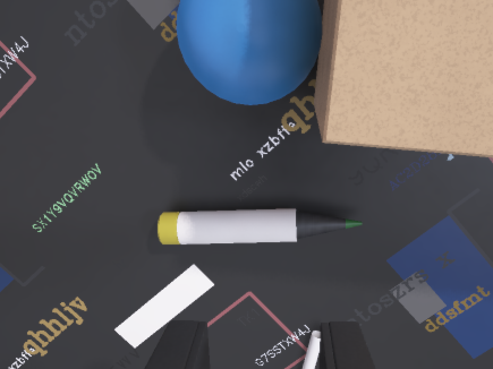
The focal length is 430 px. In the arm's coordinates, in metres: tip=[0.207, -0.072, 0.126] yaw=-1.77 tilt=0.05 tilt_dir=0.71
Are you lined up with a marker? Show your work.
Marker: pixel (245, 226)
Spot straight below the gripper: (280, 226)
Gap right in the picture ≈ -0.016 m
Gap up in the picture ≈ 0.000 m
Picture right, in the arm's axes = (cos(yaw), sin(yaw)) = (cos(-1.77), sin(-1.77)) = (-0.198, -0.980)
Picture up, in the arm's axes = (-sin(yaw), cos(yaw)) = (0.980, -0.198)
Move = gap right · picture right + gap up · picture up = -0.016 · (-0.198, -0.980) + 0.000 · (0.980, -0.198) = (0.003, 0.016) m
New position = tip + move = (0.207, -0.072) + (0.003, 0.016) = (0.210, -0.056) m
Length of the move = √(0.003² + 0.016²) = 0.016 m
Lined up (within 0.02 m)? 0.016 < 0.02, so yes
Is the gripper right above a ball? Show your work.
Ball: pixel (249, 27)
Spot straight below the gripper: (280, 226)
Gap right in the picture ≈ -0.008 m
Gap up in the picture ≈ 0.085 m
Picture right, in the arm's axes = (cos(yaw), sin(yaw)) = (cos(-1.77), sin(-1.77)) = (-0.198, -0.980)
Picture up, in the arm's axes = (-sin(yaw), cos(yaw)) = (0.980, -0.198)
Move = gap right · picture right + gap up · picture up = -0.008 · (-0.198, -0.980) + 0.085 · (0.980, -0.198) = (0.085, -0.009) m
New position = tip + move = (0.207, -0.072) + (0.085, -0.009) = (0.292, -0.081) m
Length of the move = √(0.085² + (-0.009)²) = 0.085 m
Lined up (within 0.02 m)? 0.085 ≥ 0.02, so no
